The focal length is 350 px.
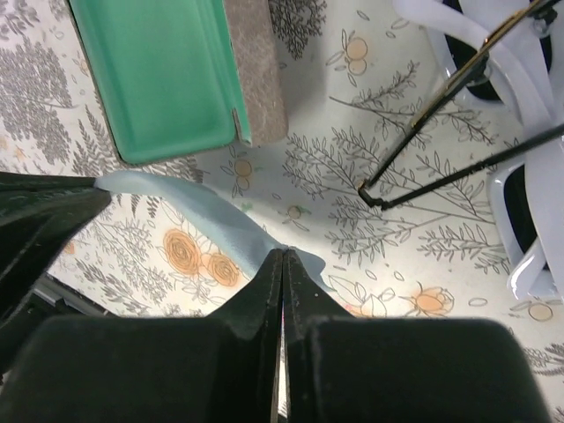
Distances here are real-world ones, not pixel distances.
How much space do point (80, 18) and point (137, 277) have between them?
0.712 feet

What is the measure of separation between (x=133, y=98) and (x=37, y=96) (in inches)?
7.12

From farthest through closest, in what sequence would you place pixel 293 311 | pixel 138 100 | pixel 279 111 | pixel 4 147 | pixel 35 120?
1. pixel 4 147
2. pixel 35 120
3. pixel 138 100
4. pixel 279 111
5. pixel 293 311

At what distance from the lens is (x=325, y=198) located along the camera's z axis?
0.642ft

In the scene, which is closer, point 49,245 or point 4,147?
point 49,245

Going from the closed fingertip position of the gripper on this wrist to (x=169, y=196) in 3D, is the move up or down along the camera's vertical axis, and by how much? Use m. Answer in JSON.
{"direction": "up", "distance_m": 0.028}

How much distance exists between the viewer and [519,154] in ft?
0.448

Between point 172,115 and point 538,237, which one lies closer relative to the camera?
point 538,237

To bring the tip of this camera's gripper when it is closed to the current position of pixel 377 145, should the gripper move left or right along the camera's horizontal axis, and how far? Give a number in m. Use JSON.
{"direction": "right", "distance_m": 0.048}

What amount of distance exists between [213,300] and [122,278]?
11.6 cm

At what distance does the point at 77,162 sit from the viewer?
1.001 feet

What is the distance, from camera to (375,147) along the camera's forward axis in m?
0.172

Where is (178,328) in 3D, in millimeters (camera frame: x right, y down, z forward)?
(-10, 11, 33)

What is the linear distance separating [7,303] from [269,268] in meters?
0.124

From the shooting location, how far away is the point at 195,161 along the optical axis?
0.235 m

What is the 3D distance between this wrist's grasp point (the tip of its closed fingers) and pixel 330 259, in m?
0.065

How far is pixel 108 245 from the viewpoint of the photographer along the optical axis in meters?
0.323

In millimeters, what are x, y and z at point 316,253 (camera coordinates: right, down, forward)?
(19, 23, 210)

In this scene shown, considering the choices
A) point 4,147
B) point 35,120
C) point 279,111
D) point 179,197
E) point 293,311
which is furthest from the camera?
point 4,147

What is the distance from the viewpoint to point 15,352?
1.312 feet

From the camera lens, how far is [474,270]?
0.168m

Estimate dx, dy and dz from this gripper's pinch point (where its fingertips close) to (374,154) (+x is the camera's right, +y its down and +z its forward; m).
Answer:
(0.047, -0.050, 0.025)

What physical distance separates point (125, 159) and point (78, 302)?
29.1cm

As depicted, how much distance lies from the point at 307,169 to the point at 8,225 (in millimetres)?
139

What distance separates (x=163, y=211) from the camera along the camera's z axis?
0.268 meters

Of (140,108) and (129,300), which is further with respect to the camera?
(129,300)

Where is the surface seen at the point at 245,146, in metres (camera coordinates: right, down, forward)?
(-0.024, -0.042, 0.210)
